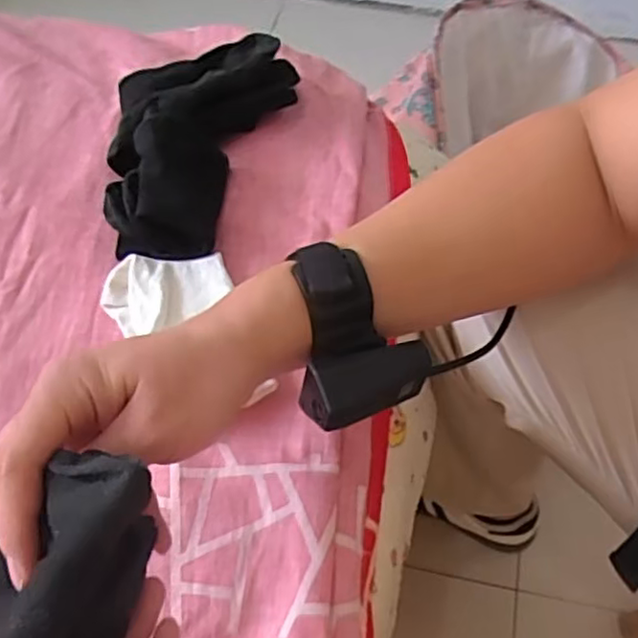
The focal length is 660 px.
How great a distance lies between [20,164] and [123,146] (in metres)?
0.097

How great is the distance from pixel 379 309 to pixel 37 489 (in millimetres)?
192

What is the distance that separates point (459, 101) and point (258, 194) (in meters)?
0.683

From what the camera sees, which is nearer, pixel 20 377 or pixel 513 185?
pixel 513 185

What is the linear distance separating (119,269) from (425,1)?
54.92 inches

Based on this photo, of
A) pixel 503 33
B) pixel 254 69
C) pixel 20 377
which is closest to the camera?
pixel 20 377

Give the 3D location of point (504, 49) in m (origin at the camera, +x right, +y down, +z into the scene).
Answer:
(0.289, -0.417, 1.072)

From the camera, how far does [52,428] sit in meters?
0.273

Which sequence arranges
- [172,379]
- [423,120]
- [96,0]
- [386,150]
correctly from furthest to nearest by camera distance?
[96,0] → [423,120] → [386,150] → [172,379]

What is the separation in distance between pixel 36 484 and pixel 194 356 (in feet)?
0.284

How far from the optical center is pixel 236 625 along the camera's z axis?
0.357 m

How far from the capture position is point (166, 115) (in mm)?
487

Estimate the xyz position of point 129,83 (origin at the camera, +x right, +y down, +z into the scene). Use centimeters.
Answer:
(-15.2, -18.7, 54.7)

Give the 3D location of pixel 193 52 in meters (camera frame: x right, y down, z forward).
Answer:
(-0.121, -0.254, 0.659)

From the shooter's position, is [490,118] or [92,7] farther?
[92,7]

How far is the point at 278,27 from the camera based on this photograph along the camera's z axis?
5.125 ft

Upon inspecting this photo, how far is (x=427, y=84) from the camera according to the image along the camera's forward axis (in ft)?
2.958

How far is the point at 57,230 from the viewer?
503 mm

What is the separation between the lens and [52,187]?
0.526 meters

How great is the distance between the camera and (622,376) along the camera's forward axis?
43.5 centimetres

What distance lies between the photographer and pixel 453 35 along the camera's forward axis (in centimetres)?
102.4

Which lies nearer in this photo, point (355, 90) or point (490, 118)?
point (355, 90)

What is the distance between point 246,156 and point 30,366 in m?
0.228
